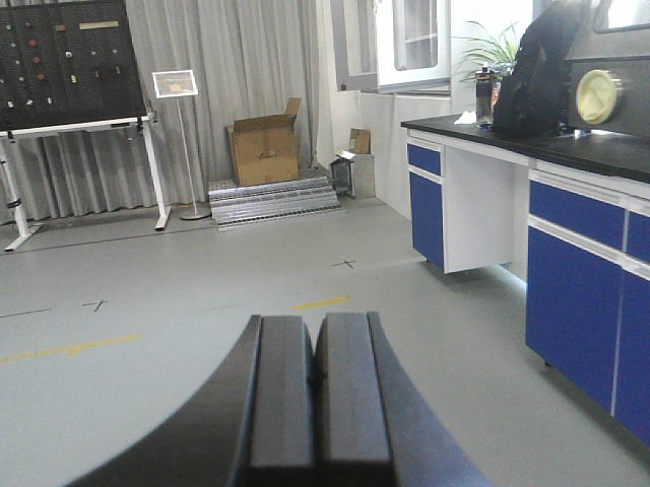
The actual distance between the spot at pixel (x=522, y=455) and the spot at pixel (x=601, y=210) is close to 0.68 metres.
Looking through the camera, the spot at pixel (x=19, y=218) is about 3.83 metres away.
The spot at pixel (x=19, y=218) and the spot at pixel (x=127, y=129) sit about 1.06 metres from each other.
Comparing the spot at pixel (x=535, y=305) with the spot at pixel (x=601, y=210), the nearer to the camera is the spot at pixel (x=601, y=210).
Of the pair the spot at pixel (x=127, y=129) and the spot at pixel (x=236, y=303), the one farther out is the spot at pixel (x=127, y=129).
